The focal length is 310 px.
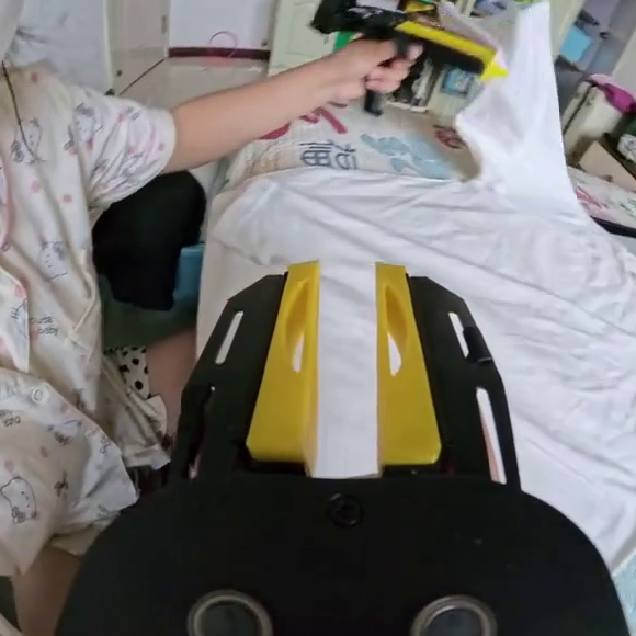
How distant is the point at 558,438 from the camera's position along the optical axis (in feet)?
0.902

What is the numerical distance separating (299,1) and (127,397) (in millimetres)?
2985

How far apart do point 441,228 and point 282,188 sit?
0.247m

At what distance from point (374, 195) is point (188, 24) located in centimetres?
373.2

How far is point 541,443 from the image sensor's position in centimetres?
27.1

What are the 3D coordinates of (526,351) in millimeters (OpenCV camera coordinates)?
(256, 50, 329)

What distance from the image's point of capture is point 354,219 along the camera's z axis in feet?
1.337

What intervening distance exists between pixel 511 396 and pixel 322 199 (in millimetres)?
353

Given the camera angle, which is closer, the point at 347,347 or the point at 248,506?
the point at 248,506

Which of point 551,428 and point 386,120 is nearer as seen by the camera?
point 551,428

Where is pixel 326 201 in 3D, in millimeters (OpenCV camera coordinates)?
(10, -164, 415)

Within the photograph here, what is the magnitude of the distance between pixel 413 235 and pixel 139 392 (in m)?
0.575

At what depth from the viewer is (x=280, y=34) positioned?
1.959 m

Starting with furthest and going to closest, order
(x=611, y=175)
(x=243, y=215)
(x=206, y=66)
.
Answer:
(x=206, y=66) → (x=611, y=175) → (x=243, y=215)

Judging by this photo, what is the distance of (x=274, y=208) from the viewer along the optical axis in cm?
39.7

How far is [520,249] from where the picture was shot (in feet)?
1.431

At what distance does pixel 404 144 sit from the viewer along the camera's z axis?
65.2 cm

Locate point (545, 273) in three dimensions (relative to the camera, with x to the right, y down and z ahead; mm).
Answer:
(371, -61, 415)

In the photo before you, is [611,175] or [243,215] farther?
[611,175]

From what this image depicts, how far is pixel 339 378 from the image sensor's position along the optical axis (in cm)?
30.0

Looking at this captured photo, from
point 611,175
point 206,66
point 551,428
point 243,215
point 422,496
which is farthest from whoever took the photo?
point 206,66

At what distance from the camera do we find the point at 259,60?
256.2 centimetres

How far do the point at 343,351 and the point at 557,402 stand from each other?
0.878 ft
